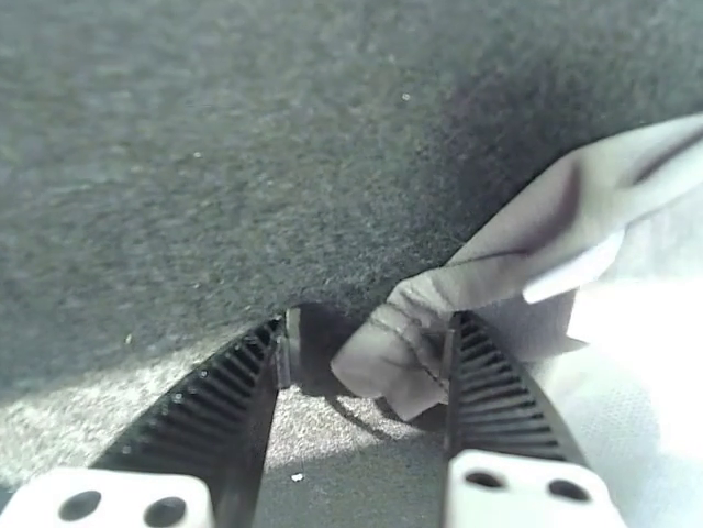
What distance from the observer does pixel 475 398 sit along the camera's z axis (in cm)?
9.9

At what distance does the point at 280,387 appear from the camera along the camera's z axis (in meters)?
0.123

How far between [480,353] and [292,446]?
83mm

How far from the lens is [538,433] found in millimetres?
89

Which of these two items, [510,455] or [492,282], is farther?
[492,282]

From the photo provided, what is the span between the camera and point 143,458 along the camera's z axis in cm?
8.3

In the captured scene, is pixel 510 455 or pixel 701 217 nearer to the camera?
pixel 510 455

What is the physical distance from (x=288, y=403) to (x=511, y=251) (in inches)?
3.18

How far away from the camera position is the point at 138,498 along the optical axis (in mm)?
72

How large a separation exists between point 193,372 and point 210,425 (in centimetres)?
1.6

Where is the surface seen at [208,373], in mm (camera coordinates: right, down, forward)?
(-27, 24, 105)

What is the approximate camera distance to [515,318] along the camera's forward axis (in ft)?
0.421

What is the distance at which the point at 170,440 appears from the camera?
0.088 metres

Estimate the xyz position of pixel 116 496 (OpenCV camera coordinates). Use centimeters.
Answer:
(-3.2, 3.4, 7.2)

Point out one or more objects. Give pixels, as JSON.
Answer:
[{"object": "grey shirt", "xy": [385, 356]}]

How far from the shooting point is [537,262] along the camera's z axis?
0.120 meters

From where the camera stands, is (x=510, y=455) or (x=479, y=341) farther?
(x=479, y=341)

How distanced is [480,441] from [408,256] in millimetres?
53
